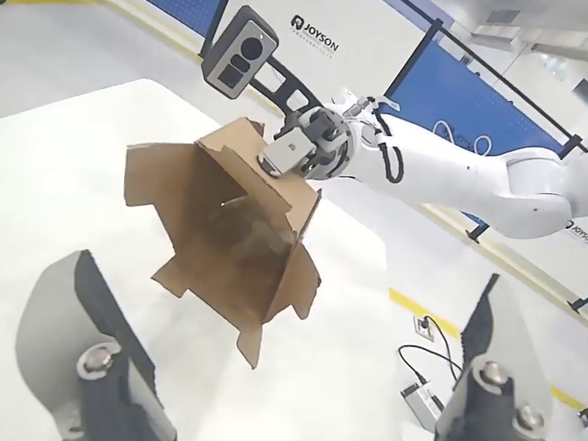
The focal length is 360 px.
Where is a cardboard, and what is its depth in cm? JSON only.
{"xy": [234, 223], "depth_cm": 30.1}
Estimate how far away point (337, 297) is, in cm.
54.7
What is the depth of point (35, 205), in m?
0.349
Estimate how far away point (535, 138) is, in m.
2.784
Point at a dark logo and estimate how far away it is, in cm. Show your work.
Location: (314, 35)
Opposite edges: (291, 19), (335, 51)
Size in pixels = sqrt((335 - 291)**2 + (51 - 19)**2) = 54 px
Physical size ~ 40.0 cm
Distance = focal length * physical size / size in pixels = 360 * 40.0 / 54 = 266.7 cm
